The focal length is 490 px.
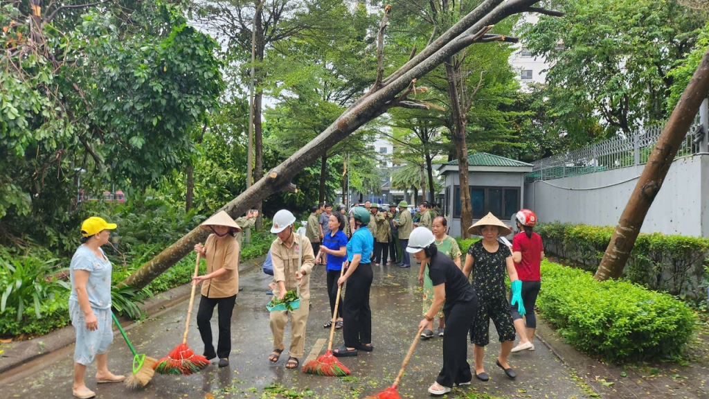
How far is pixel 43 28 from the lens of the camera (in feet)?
29.0

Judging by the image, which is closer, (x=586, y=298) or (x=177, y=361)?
(x=177, y=361)

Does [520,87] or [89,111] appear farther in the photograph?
[520,87]

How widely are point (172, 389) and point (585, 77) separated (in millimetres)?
16823

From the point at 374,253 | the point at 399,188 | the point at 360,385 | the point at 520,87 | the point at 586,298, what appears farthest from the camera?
the point at 399,188

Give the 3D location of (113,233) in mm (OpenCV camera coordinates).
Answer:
(-5290, 736, 10727)

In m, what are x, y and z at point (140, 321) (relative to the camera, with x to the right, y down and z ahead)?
(-3.20, 1.82, 7.32)

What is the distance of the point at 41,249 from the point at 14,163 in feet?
5.17

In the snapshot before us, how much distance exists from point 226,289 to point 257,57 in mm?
12707

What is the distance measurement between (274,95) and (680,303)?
1256cm

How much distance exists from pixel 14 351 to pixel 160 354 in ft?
5.08

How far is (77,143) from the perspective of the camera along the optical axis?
352 inches

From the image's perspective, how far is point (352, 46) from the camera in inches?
701

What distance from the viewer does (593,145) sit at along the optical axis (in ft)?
45.5

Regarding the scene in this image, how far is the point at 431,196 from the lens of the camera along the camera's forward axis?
893 inches

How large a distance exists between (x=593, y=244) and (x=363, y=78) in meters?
11.1

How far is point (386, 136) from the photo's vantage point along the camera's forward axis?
2280 cm

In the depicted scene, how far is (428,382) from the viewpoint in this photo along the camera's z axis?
501cm

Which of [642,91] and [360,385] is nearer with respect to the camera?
[360,385]

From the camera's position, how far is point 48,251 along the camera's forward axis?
886cm

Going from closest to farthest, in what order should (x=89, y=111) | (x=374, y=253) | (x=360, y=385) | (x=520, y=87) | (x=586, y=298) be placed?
(x=360, y=385)
(x=586, y=298)
(x=89, y=111)
(x=374, y=253)
(x=520, y=87)

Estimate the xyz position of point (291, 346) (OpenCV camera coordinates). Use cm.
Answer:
(-70, 162, 540)

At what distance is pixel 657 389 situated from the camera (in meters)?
4.72
